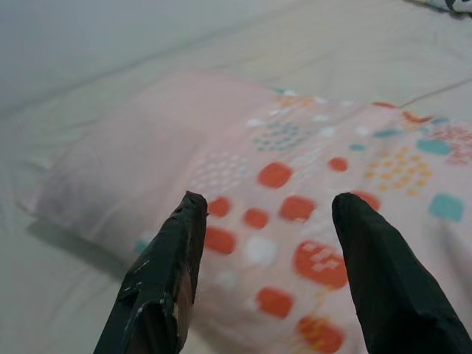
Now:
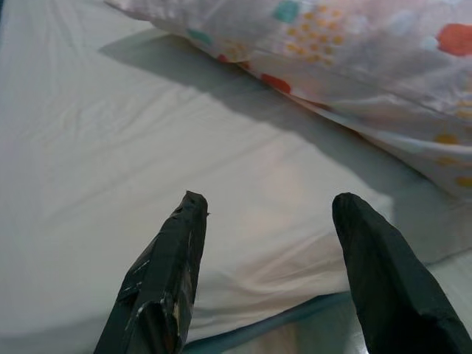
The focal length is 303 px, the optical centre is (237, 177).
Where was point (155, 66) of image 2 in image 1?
[75, 246]
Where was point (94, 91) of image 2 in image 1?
[17, 287]
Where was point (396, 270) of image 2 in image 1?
on the gripper
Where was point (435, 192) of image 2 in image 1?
out of view
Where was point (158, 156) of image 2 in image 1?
out of view
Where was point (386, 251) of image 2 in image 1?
on the gripper
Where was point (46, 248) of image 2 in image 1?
out of view
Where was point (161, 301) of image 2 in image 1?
on the gripper
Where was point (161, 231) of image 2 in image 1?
on the gripper
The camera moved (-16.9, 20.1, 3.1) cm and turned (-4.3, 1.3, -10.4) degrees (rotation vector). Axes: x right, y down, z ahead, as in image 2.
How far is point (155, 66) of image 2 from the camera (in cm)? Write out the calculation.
In image 1: (75, 246)
Lens distortion: small
Corrected for the turn = (75, 246) rotated by (4.3, -1.3, 10.4) degrees = (60, 192)
Shift in y = 192 − 66 = 126 px
Pixels from centre = 192 − 177 = 15 px
Depth = (focal length × move down − pixels from centre × move ahead) / shift = (303 × 20.1 − 15 × 3.1) / 126 = (6090.3 − 46.5) / 126 = 6043.8 / 126 = 48.0 cm
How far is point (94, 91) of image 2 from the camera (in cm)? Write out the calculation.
In image 1: (17, 287)
Lens distortion: small
Corrected for the turn = (17, 287) rotated by (4.3, -1.3, 10.4) degrees = (-4, 222)
Shift in y = 222 − 91 = 131 px
Pixels from centre = 222 − 177 = 45 px
Depth = (focal length × move down − pixels from centre × move ahead) / shift = (303 × 20.1 − 45 × 3.1) / 131 = (6090.3 − 139.5) / 131 = 5950.8 / 131 = 45.4 cm
